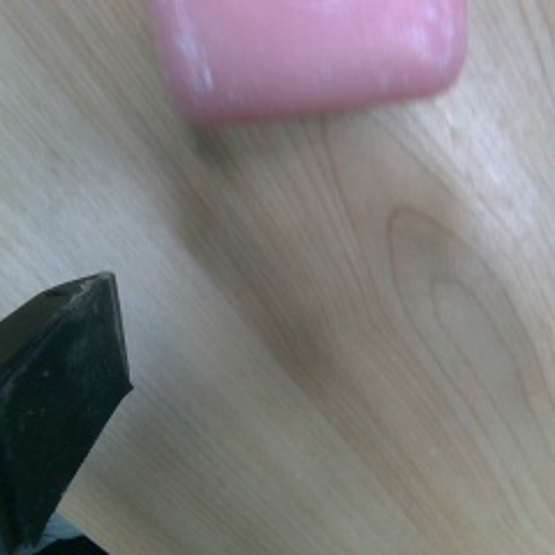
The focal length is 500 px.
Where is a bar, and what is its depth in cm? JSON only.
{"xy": [306, 54], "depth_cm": 7.3}
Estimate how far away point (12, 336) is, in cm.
6.1
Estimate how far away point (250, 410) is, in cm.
13.0
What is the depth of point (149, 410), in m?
0.128
